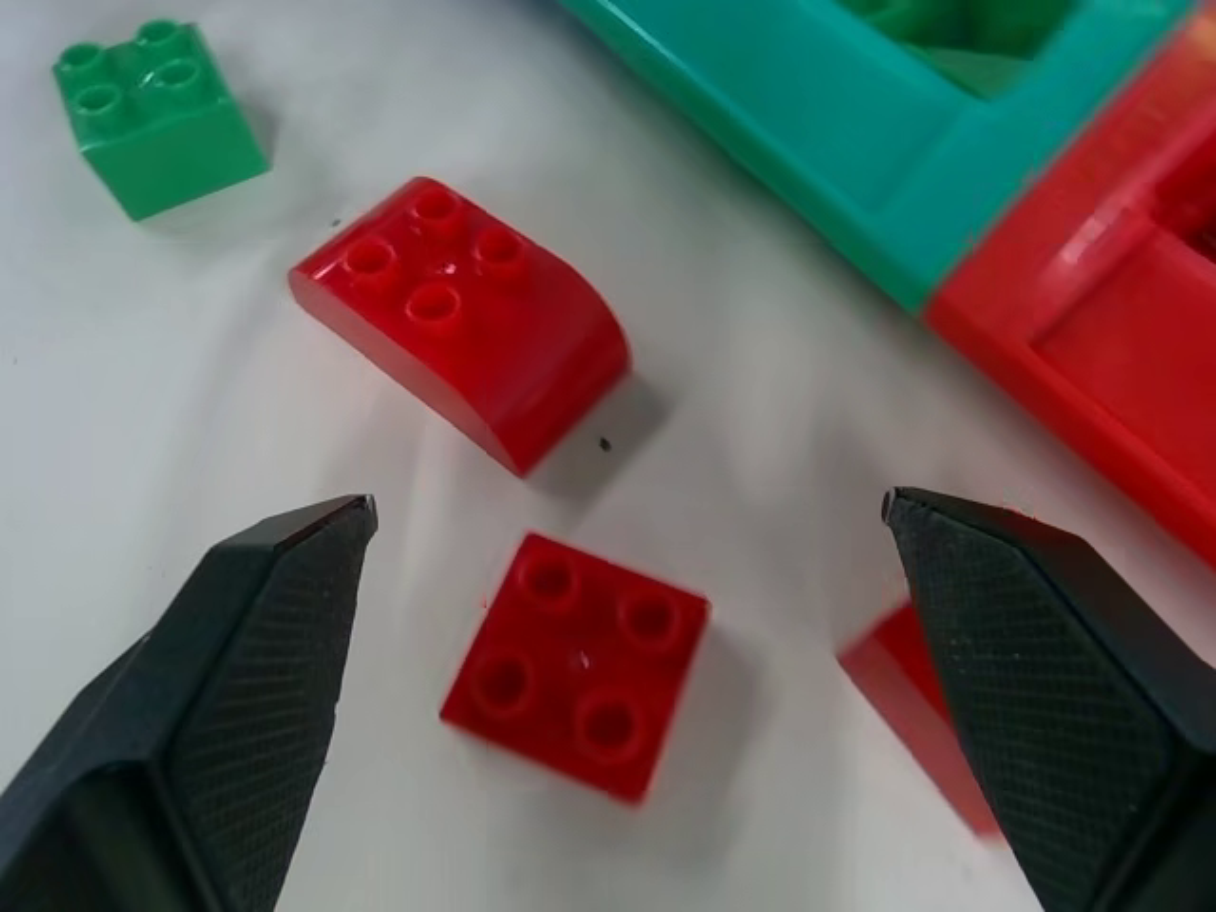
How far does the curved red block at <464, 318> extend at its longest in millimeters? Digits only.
57

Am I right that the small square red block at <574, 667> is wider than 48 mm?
no

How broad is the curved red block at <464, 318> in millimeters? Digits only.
34

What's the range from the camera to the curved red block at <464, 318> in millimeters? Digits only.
129

